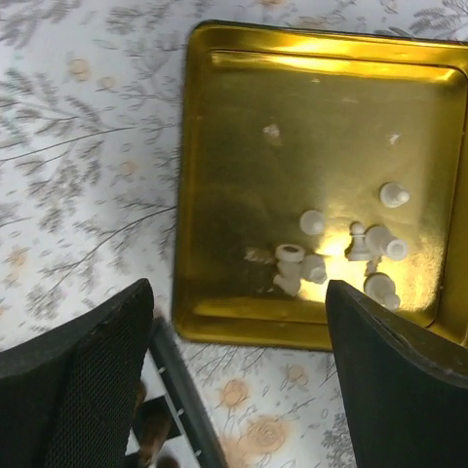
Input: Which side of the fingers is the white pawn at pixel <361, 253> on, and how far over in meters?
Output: right: 0.076
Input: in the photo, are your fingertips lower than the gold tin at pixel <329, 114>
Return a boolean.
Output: True
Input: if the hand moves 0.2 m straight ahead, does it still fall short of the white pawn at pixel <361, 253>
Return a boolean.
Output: False
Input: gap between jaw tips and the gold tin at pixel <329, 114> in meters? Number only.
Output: 0.157
